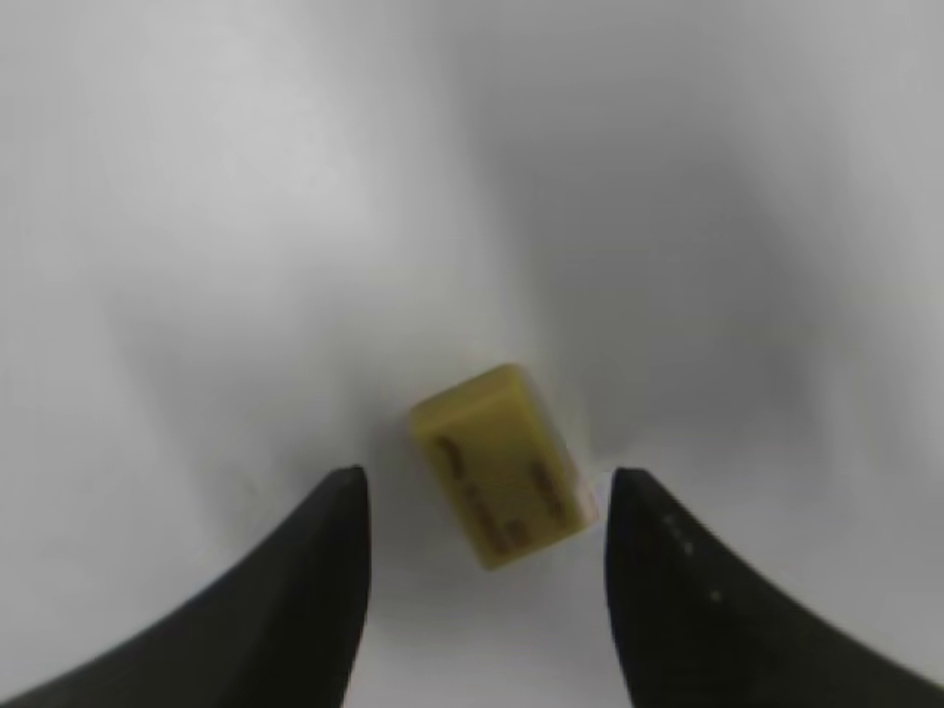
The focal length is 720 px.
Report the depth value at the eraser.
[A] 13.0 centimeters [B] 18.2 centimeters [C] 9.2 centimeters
[A]
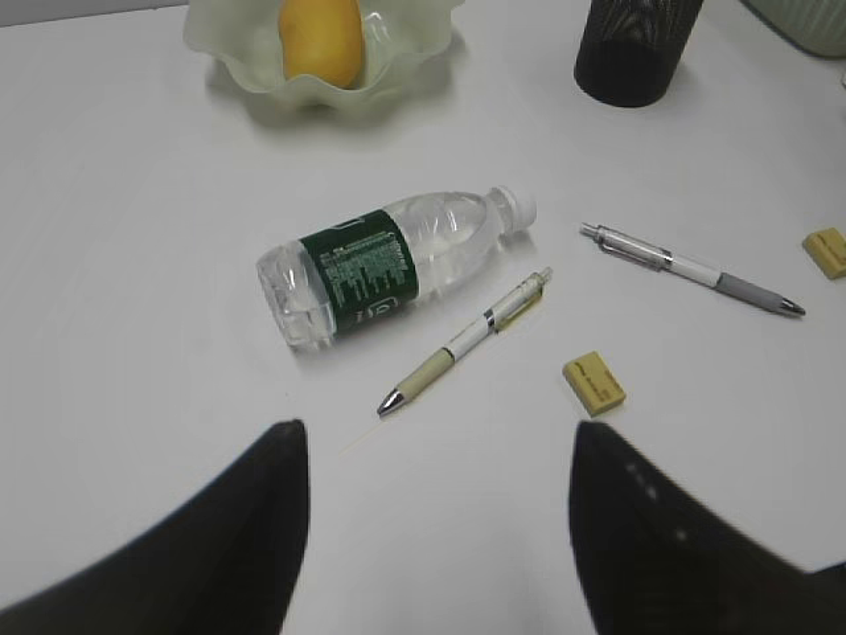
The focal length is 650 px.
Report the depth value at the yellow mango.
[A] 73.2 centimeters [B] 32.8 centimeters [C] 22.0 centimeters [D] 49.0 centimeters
[D]
